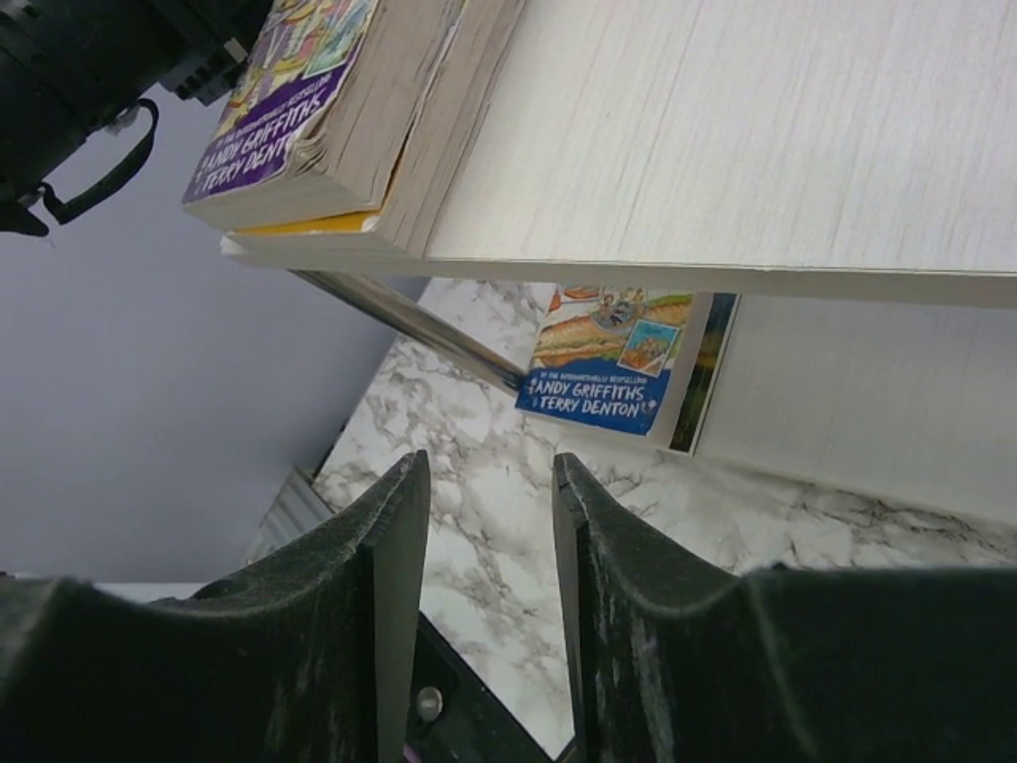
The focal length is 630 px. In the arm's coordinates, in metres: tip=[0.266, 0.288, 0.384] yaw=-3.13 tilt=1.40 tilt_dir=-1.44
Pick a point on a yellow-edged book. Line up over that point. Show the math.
Yellow-edged book: at (302, 224)
Where the gripper would land: (534, 488)
Offset right in the image ≈ -0.087 m
Offset up in the image ≈ 0.118 m
Image right, in the arm's axes = (cos(yaw), sin(yaw)) = (cos(-3.13), sin(-3.13)) = (-1.000, -0.012)
Image up, in the arm's axes = (-sin(yaw), cos(yaw)) = (0.012, -1.000)
Move = offset right · image right + offset up · image up = -0.087 · (-1.000, -0.012) + 0.118 · (0.012, -1.000) = (0.088, -0.117) m
New position = tip + move = (0.266, 0.288) + (0.088, -0.117) = (0.354, 0.171) m
Length of the move = √(0.088² + (-0.117)²) = 0.146 m
Lined up already (within 0.02 m)? 0.146 ≥ 0.02, so no
